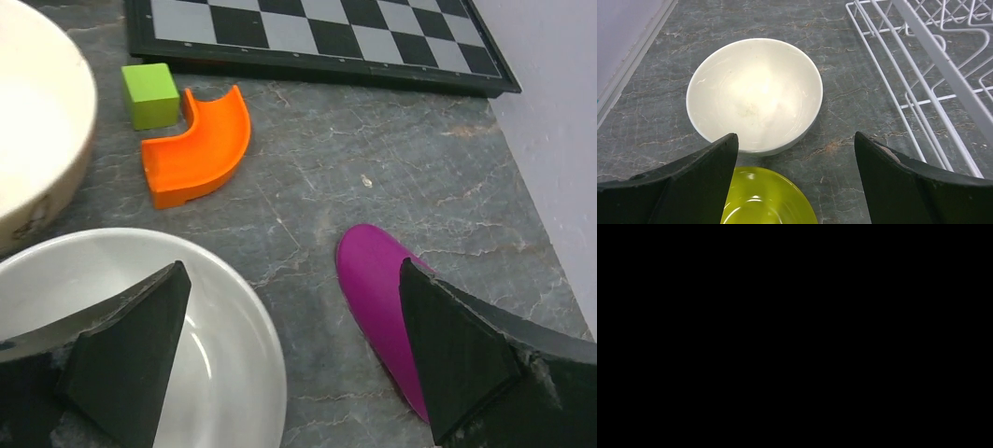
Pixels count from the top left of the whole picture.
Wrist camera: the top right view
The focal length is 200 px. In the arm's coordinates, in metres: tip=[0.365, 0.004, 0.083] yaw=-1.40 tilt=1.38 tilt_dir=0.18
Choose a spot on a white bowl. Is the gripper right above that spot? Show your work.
White bowl: pixel (754, 95)
Where the gripper would land: (795, 140)
Gap right in the image ≈ -0.047 m
Gap up in the image ≈ 0.069 m
Image right, in the arm's axes = (cos(yaw), sin(yaw)) = (cos(-1.40), sin(-1.40)) = (0.170, -0.985)
Image up, in the arm's axes = (-sin(yaw), cos(yaw)) = (0.985, 0.170)
Move = gap right · image right + gap up · image up = -0.047 · (0.170, -0.985) + 0.069 · (0.985, 0.170) = (0.060, 0.058) m
New position = tip + move = (0.365, 0.004) + (0.060, 0.058) = (0.425, 0.062) m
Distance to move = √(0.060² + 0.058²) = 0.083 m
Lined up (within 0.02 m)? 0.083 ≥ 0.02, so no
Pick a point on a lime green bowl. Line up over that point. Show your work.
Lime green bowl: pixel (767, 198)
Where the gripper would land: (795, 140)
Gap right in the image ≈ -0.027 m
Gap up in the image ≈ -0.036 m
Image right, in the arm's axes = (cos(yaw), sin(yaw)) = (cos(-1.40), sin(-1.40)) = (0.170, -0.985)
Image up, in the arm's axes = (-sin(yaw), cos(yaw)) = (0.985, 0.170)
Move = gap right · image right + gap up · image up = -0.027 · (0.170, -0.985) + (-0.036) · (0.985, 0.170) = (-0.040, 0.020) m
New position = tip + move = (0.365, 0.004) + (-0.040, 0.020) = (0.325, 0.024) m
Distance to move = √((-0.040)² + 0.020²) = 0.045 m
Lined up already (within 0.02 m)? 0.045 ≥ 0.02, so no
